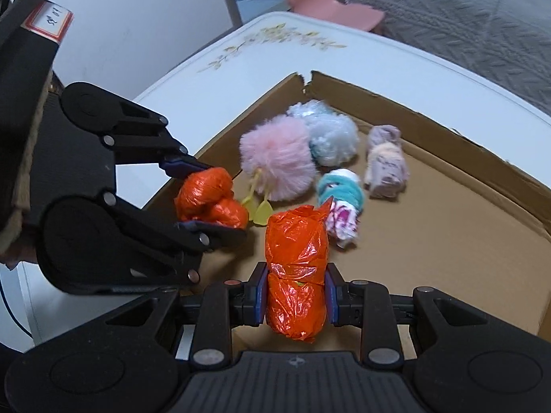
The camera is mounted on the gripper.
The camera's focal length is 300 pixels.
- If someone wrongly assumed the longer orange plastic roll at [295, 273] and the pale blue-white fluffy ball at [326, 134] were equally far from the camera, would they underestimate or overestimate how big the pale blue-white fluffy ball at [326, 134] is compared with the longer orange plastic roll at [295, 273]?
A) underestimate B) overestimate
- A
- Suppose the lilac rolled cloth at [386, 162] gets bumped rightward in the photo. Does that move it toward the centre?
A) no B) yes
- A
